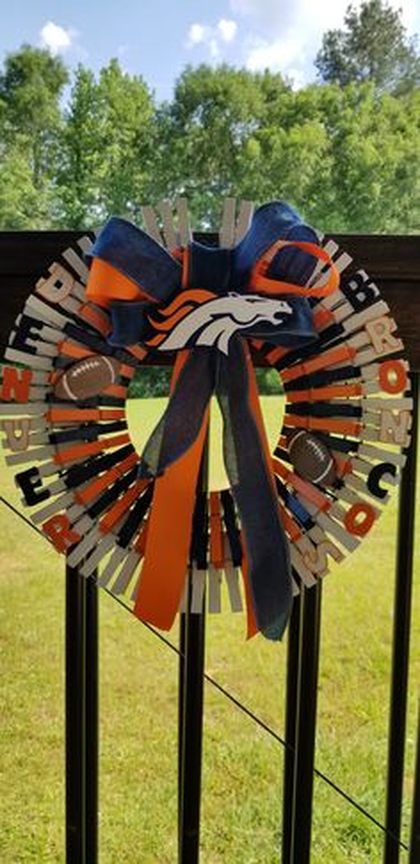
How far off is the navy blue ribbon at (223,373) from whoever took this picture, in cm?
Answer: 131 cm.
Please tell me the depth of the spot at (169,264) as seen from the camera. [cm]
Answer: 128 cm.
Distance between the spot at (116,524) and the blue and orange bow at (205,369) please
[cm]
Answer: 20 cm.
